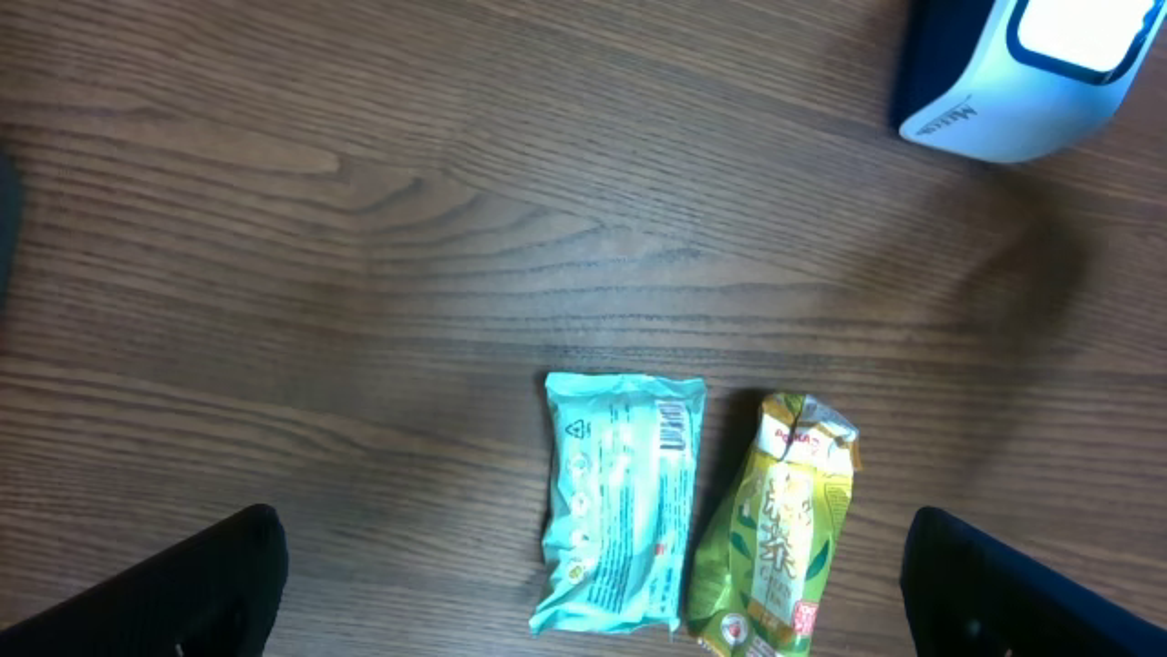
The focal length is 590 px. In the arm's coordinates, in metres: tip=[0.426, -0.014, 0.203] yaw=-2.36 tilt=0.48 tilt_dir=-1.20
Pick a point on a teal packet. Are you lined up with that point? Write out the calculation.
Teal packet: at (626, 417)
Going straight down, the gripper lands at: (500, 391)
Offset right in the picture ≈ 0.059 m
Offset up in the picture ≈ -0.011 m
Picture right, in the arm's axes = (cos(yaw), sin(yaw)) = (cos(-2.36), sin(-2.36)) = (-0.710, -0.704)
Picture up, in the arm's axes = (-sin(yaw), cos(yaw)) = (0.704, -0.710)
Move = offset right × picture right + offset up × picture up = 0.059 × (-0.710, -0.704) + (-0.011) × (0.704, -0.710) = (-0.050, -0.034) m
New position = tip + move = (0.426, -0.014) + (-0.050, -0.034) = (0.376, -0.048) m
Length of the move = √((-0.050)² + (-0.034)²) = 0.060 m
Lined up (within 0.02 m)? 0.060 ≥ 0.02, so no
